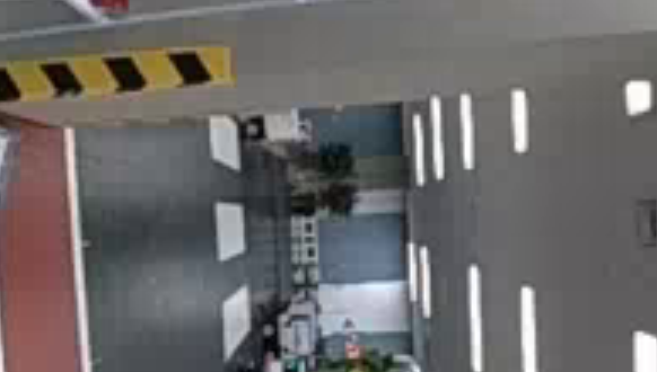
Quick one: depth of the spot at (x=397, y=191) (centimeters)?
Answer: 1026.7 centimeters
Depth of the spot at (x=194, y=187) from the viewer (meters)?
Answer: 5.762 meters
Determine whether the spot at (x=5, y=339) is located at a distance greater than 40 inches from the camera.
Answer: yes
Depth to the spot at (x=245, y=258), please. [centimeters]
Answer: 819.2 centimeters
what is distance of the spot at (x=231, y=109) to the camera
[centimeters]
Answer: 268.9 centimeters
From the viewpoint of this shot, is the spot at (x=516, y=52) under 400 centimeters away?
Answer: yes
